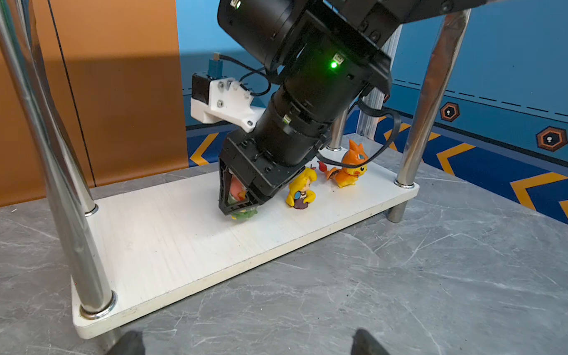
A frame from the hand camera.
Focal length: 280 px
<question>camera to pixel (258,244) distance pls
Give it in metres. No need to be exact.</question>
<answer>0.33</answer>
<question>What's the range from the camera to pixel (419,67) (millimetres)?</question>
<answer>816</answer>
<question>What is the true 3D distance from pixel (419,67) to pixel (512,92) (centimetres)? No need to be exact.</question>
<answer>22</answer>
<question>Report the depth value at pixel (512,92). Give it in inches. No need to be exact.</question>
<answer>26</answer>
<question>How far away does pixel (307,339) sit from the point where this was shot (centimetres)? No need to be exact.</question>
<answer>31</answer>
